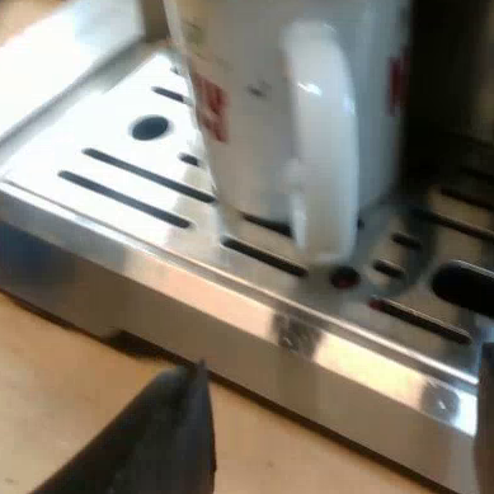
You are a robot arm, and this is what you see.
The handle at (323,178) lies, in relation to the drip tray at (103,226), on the right side of it in the image.
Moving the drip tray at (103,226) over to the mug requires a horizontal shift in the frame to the right.
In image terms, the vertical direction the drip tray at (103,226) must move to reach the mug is up.
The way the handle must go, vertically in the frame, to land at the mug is up.
